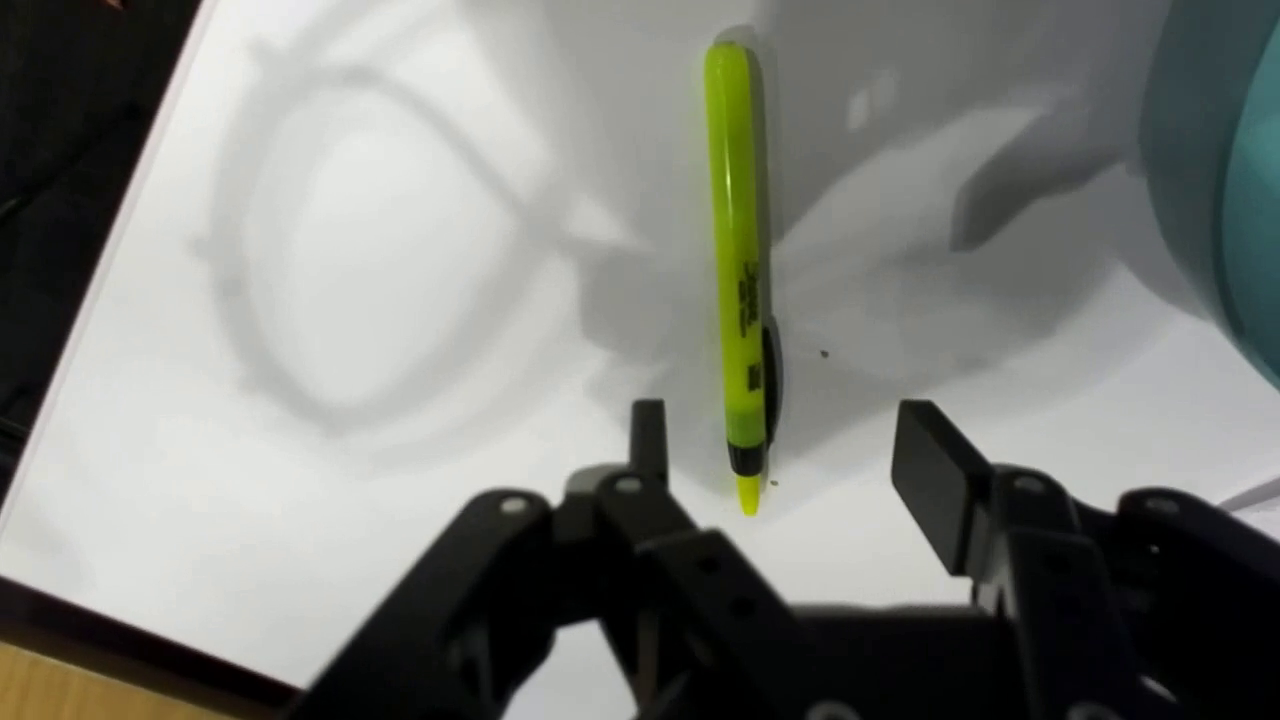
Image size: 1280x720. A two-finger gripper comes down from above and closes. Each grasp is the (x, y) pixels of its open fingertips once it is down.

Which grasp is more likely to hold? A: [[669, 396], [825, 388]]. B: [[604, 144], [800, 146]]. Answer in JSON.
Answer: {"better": "A", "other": "off_balance"}

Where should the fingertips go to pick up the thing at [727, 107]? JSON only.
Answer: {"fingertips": [[681, 329], [802, 311]]}

